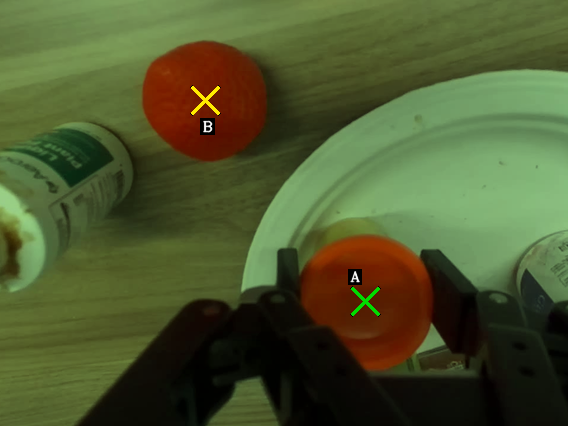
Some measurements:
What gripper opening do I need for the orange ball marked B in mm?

43

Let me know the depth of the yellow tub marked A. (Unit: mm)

158

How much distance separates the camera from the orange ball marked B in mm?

143

